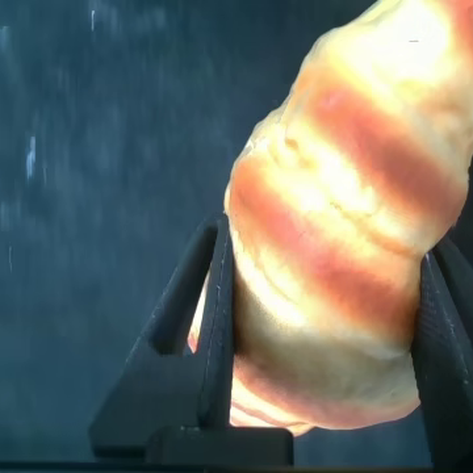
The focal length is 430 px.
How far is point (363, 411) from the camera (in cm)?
10.5
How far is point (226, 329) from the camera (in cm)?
8.8
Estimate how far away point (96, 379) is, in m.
0.19
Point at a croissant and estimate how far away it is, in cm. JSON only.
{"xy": [344, 197], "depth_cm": 8.6}
